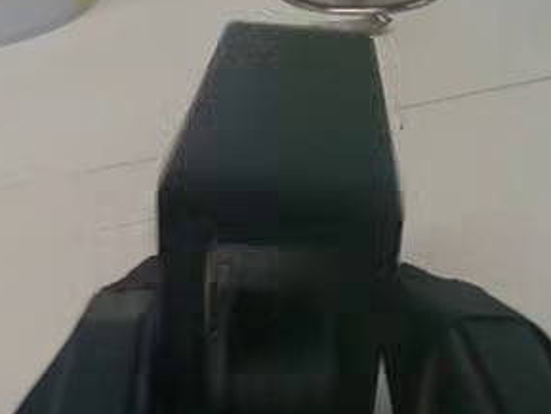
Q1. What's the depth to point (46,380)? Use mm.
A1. 71 mm

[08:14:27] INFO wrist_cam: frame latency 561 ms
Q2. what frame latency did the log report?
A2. the log reported a frame latency of 561 ms.

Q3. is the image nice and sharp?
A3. no, it's soft and blocky

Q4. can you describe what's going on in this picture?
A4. a dark, blocky object fills the middle of the view, with dark gripper-like parts on either side near the bottom. behind it is a pale surface with a few thin lines across it. part of something metallic and rounded shows at the top edge, and there's a pale rounded thing in the top left corner.

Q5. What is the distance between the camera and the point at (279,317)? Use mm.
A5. 75 mm

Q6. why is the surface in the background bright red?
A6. it isn't red, it's a pale off-white colour.

